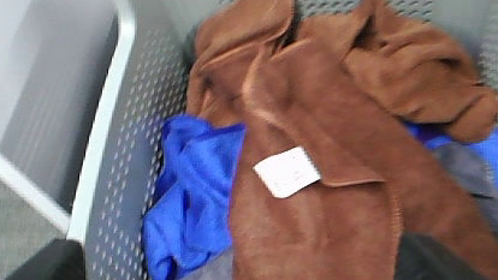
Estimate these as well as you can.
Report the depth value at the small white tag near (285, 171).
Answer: 37.0 cm
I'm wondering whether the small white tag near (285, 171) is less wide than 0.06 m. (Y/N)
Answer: Y
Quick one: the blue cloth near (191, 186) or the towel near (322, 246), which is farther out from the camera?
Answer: the blue cloth
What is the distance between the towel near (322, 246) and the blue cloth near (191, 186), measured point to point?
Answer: 11.0 cm
